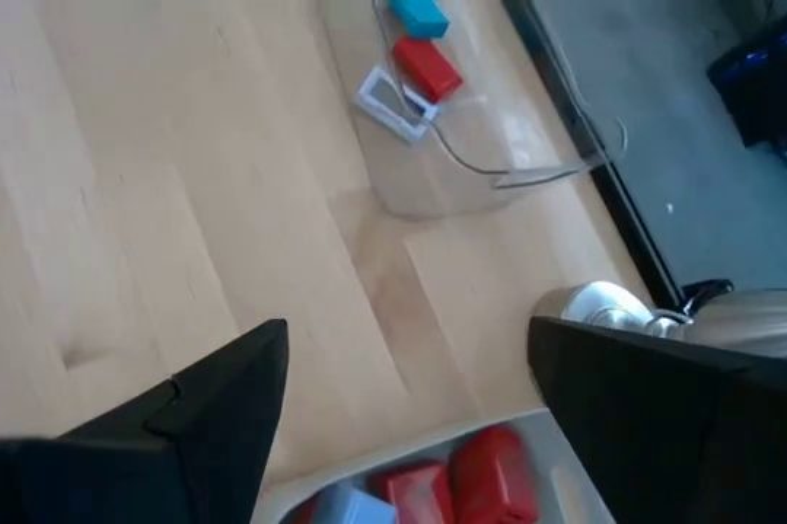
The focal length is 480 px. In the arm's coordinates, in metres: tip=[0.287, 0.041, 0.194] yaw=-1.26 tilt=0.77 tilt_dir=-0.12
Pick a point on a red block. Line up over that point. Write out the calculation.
Red block: at (427, 67)
Spot straight below the gripper: (260, 388)
Offset right in the image ≈ 0.120 m
Offset up in the image ≈ 0.269 m
Image right, in the arm's axes = (cos(yaw), sin(yaw)) = (cos(-1.26), sin(-1.26)) = (0.306, -0.952)
Image up, in the arm's axes = (-sin(yaw), cos(yaw)) = (0.952, 0.306)
Move = offset right · image right + offset up · image up = 0.120 · (0.306, -0.952) + 0.269 · (0.952, 0.306) = (0.293, -0.032) m
Target = tip + move = (0.287, 0.041) + (0.293, -0.032) = (0.580, 0.009) m
Length of the move = √(0.293² + (-0.032)²) = 0.295 m
Lined up before the move (within 0.02 m)? 0.295 ≥ 0.02, so no
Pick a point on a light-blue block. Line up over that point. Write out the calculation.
Light-blue block: at (427, 26)
Spot straight below the gripper: (260, 388)
Offset right in the image ≈ 0.114 m
Offset up in the image ≈ 0.299 m
Image right, in the arm's axes = (cos(yaw), sin(yaw)) = (cos(-1.26), sin(-1.26)) = (0.306, -0.952)
Image up, in the arm's axes = (-sin(yaw), cos(yaw)) = (0.952, 0.306)
Move = offset right · image right + offset up · image up = 0.114 · (0.306, -0.952) + 0.299 · (0.952, 0.306) = (0.320, -0.017) m
Target = tip + move = (0.287, 0.041) + (0.320, -0.017) = (0.607, 0.024) m
Length of the move = √(0.320² + (-0.017)²) = 0.320 m
Lined up before the move (within 0.02 m)? 0.320 ≥ 0.02, so no
